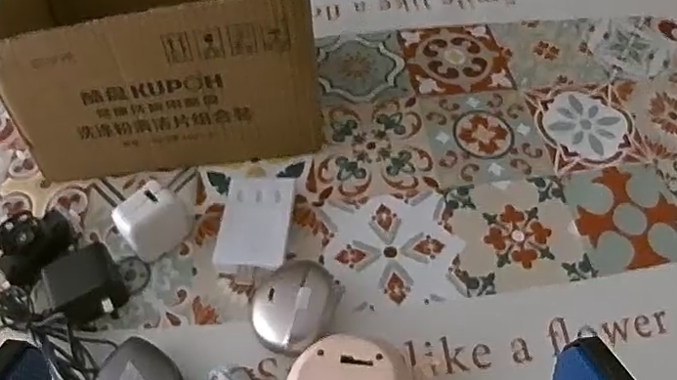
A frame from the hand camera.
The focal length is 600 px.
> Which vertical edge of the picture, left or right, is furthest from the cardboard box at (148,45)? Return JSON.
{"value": "right"}
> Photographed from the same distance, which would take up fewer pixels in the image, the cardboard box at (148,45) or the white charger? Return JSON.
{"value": "the white charger"}
